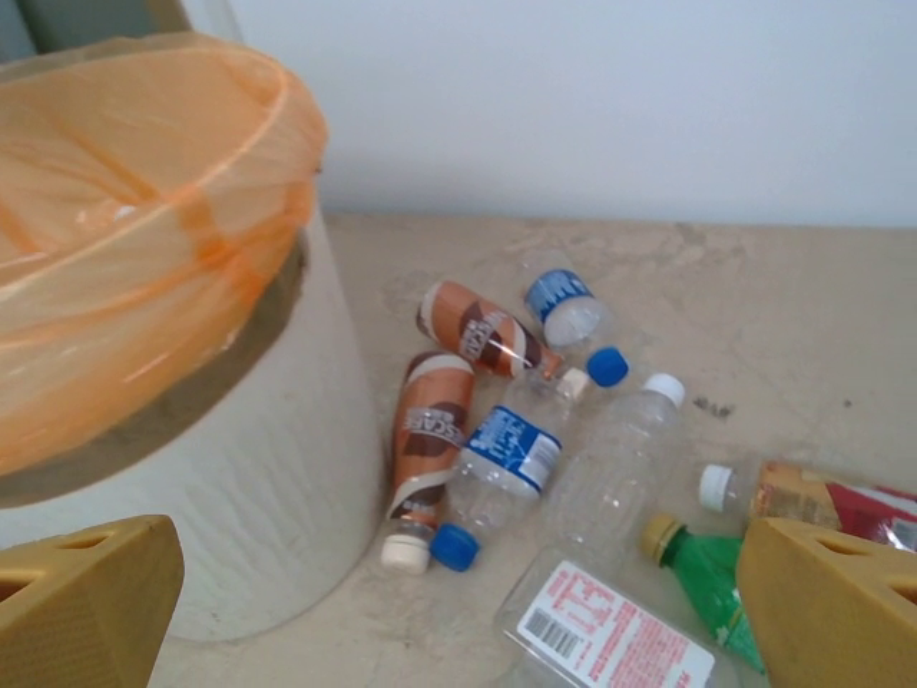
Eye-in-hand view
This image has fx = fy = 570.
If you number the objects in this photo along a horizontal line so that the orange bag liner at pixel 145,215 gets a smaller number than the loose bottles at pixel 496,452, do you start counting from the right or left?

left

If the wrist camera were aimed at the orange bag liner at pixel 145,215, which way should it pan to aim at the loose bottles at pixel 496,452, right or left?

right

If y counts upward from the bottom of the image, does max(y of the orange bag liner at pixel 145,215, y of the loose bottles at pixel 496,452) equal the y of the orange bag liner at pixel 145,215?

yes

